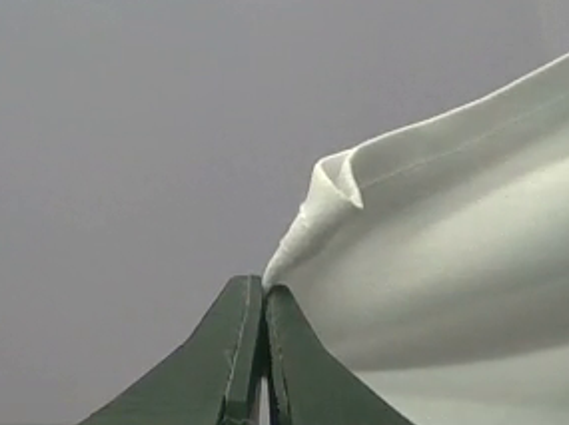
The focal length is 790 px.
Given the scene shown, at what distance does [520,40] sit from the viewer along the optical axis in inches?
40.55

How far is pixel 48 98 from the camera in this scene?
0.751 metres

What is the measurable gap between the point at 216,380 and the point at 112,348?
72.2 centimetres

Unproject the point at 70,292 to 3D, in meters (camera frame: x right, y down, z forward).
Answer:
(-0.210, 0.078, 0.765)

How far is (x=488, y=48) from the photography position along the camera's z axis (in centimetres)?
100.7

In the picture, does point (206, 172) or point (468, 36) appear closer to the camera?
point (206, 172)

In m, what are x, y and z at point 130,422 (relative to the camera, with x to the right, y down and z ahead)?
(-0.016, 0.022, 0.081)

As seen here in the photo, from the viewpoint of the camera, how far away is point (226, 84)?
83.8 centimetres

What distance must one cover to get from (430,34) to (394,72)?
73 mm

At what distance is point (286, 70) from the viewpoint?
87.1 cm

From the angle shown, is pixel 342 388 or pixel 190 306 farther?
pixel 190 306

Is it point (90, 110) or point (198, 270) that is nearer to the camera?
point (90, 110)

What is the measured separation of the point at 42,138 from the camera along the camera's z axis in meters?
0.748

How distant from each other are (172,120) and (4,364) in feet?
0.956

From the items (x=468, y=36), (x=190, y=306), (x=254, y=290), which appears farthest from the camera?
(x=468, y=36)

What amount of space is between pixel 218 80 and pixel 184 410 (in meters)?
0.770

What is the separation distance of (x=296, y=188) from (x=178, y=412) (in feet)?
2.628

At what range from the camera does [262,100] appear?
859 mm

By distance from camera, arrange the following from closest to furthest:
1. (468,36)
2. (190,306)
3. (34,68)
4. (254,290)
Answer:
(254,290) → (34,68) → (190,306) → (468,36)

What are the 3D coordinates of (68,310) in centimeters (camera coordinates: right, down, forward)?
(-21.1, 9.6, 76.4)

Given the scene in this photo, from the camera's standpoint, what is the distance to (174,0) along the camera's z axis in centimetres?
81.0

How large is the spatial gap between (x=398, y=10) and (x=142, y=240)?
16.34 inches

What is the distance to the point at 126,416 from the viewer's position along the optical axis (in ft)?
0.269
